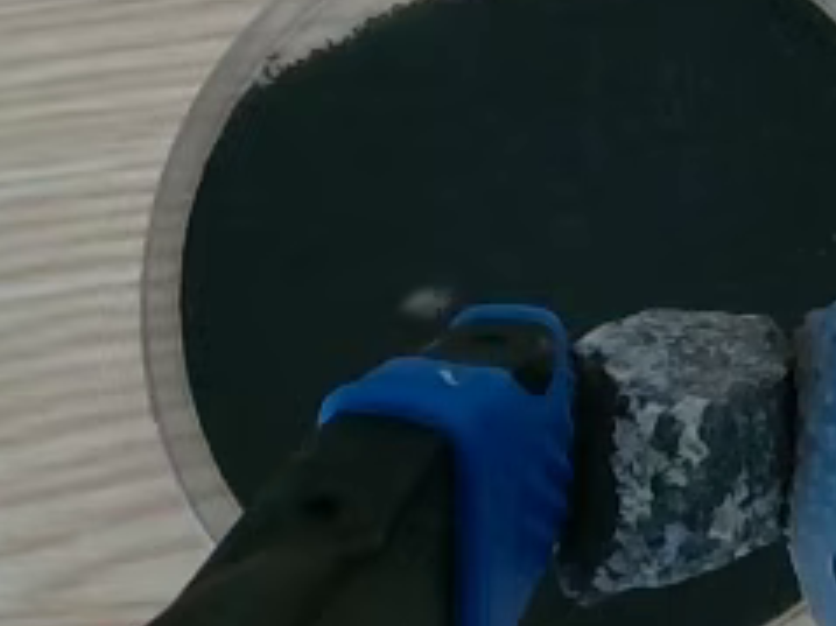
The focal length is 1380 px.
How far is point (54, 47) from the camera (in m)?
0.155
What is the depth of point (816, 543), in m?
0.143
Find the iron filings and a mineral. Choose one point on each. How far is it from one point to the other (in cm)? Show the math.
Iron filings: at (547, 183), depth ≈ 15.8 cm
Mineral: at (683, 449), depth ≈ 13.9 cm
Gap in the image plane ≈ 3.2 cm
Depth gap = 15.8 - 13.9 = 1.9 cm
Total distance = sqrt(gap in the image plane^2 + depth gap^2) = sqrt(3.2^2 + 1.9^2) = 3.7 cm
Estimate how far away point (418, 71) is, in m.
0.157
